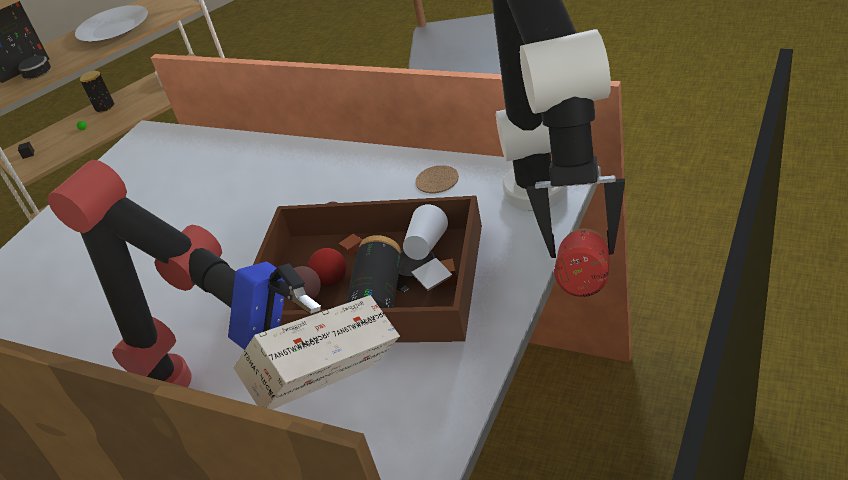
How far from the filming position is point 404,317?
4.673ft

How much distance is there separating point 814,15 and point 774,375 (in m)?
1.903

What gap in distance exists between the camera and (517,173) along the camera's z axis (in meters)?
1.660

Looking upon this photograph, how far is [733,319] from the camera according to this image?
41.54 inches

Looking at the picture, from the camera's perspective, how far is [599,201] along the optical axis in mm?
1962

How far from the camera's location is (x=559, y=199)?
1.666 meters

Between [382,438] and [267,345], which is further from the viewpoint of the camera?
[382,438]

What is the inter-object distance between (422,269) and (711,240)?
135.5cm

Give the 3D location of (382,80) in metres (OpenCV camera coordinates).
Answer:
(-0.096, -0.369, 1.985)

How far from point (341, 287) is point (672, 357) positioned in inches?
42.36

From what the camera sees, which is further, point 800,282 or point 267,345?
point 800,282

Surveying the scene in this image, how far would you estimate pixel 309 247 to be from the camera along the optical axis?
1.705 m

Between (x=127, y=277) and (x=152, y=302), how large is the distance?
40.1 cm

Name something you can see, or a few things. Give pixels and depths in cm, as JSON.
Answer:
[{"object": "block", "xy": [350, 244], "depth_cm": 165.9}, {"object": "cup", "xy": [424, 231], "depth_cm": 154.4}]

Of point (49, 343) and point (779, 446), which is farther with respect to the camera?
point (779, 446)

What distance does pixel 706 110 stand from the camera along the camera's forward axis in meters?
3.083

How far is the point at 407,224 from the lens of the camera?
1676 millimetres

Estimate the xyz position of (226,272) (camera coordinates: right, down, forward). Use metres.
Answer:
(-0.289, 0.048, 1.259)
